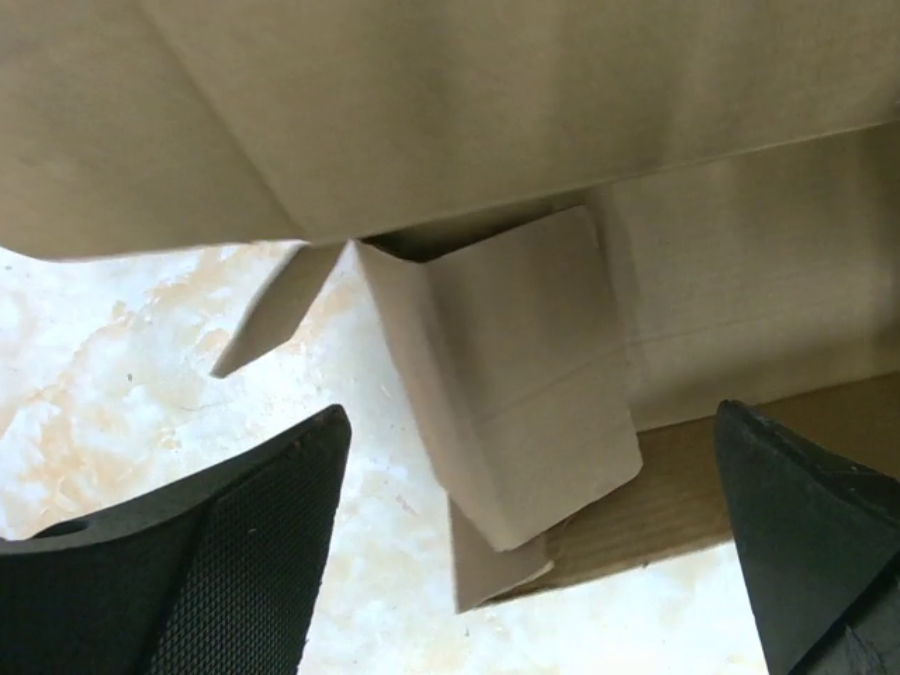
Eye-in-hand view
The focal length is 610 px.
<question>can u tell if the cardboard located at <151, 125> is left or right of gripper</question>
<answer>Left</answer>
